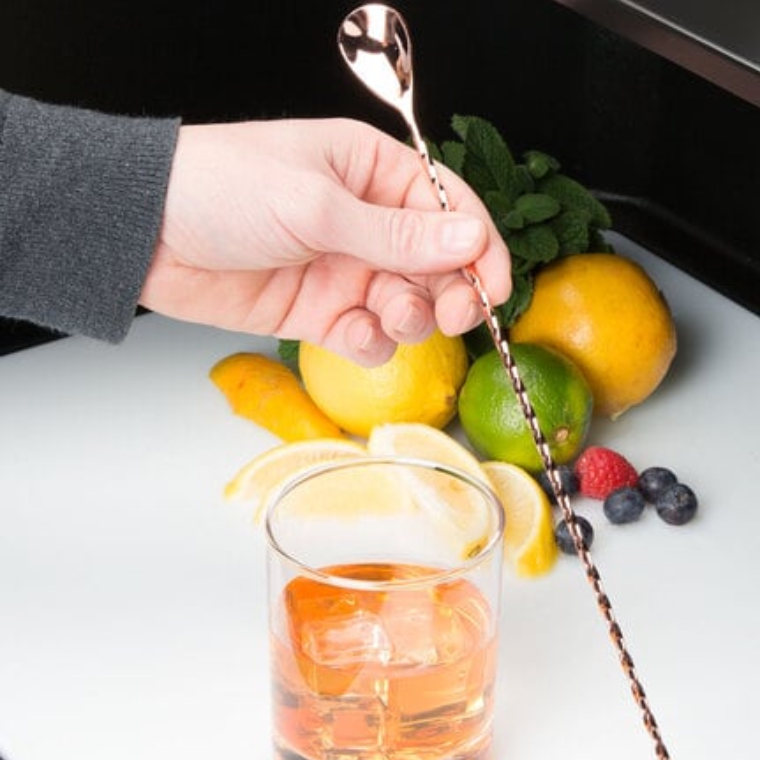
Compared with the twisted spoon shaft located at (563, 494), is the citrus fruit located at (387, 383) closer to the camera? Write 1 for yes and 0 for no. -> 0
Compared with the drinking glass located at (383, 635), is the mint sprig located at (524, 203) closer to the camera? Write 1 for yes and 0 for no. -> 0
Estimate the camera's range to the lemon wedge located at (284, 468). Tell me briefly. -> Approximately 1.151 m.
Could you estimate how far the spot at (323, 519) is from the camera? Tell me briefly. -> Estimated at 1.009 m.
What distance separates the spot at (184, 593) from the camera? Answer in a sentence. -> The depth is 1.103 m.
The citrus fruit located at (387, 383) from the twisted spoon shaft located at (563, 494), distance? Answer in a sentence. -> The distance is about 0.225 m.
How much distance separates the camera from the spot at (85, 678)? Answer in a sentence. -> The camera is 1.057 m from the spot at (85, 678).
